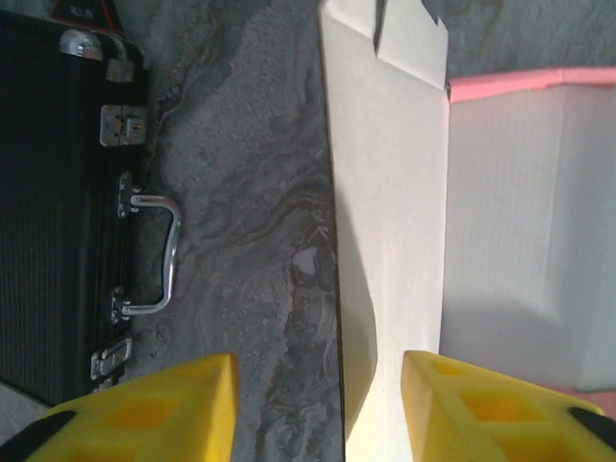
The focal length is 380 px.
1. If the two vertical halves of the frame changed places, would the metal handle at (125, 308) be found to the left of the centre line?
no
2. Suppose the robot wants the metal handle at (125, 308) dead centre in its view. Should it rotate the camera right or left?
left
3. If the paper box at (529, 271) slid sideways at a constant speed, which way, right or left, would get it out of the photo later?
left
